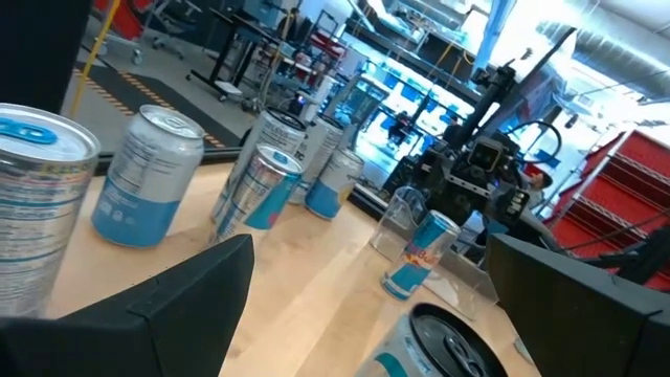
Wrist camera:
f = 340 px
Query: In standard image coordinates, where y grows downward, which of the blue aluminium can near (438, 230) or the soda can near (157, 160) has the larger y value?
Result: the blue aluminium can
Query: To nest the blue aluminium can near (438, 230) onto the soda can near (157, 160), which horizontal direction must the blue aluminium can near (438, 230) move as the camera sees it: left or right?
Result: left
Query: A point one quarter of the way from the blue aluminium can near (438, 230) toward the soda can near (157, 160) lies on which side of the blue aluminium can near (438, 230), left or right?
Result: left
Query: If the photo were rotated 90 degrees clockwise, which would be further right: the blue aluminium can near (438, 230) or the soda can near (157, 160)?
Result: the soda can
